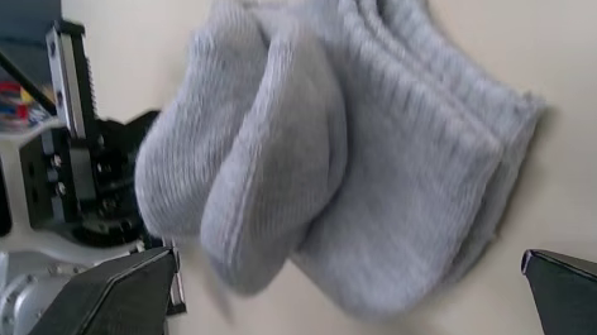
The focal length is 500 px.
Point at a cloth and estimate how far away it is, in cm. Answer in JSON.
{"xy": [390, 228], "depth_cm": 12.5}
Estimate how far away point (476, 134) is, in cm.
10.1
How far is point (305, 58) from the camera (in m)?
0.11
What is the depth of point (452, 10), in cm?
11.0
